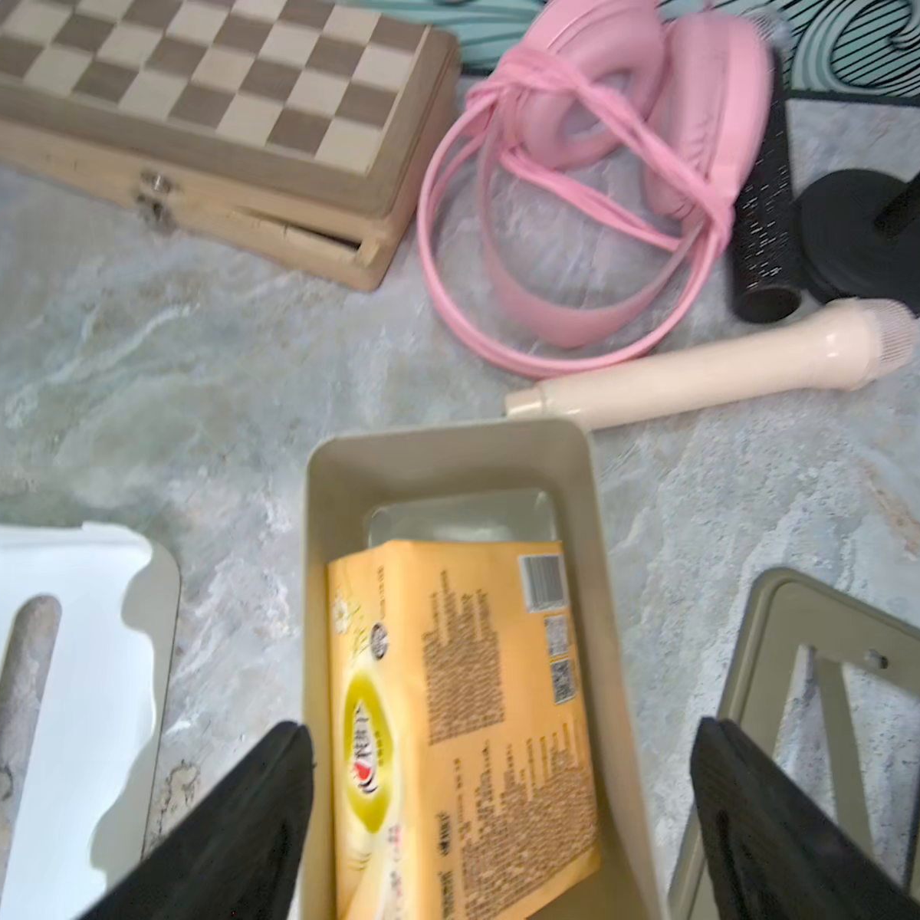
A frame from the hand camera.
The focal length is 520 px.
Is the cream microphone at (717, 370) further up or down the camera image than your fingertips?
The cream microphone at (717, 370) is further up in the camera image.

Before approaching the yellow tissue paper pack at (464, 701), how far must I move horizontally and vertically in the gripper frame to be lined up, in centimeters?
Move 1.2 cm to the left and 7.1 cm down.

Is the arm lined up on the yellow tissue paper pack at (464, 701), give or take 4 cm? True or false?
false

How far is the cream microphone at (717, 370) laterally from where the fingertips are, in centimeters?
Estimate: 12.3 cm to the right.

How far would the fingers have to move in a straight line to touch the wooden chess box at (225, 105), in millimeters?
About 342 mm straight-line.

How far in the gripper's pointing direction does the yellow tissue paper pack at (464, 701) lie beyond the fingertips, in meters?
About 0.068 m along the axis.

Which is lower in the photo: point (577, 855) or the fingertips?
Point (577, 855) is lower in the photo.

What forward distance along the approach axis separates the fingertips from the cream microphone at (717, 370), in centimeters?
22.0 cm in the pointing direction.

